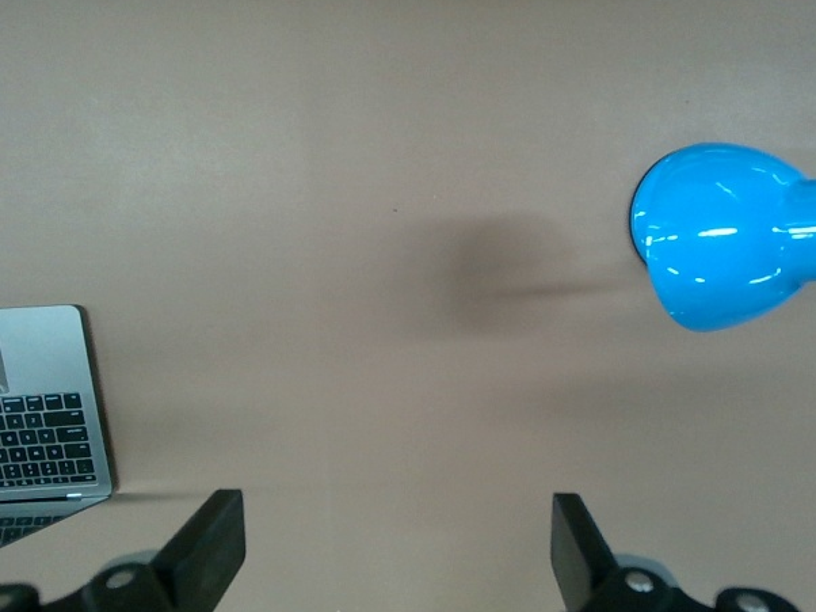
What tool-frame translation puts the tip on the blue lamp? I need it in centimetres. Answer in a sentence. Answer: Travel 17.9 centimeters to the right, 9.1 centimeters up and 13.9 centimeters forward.
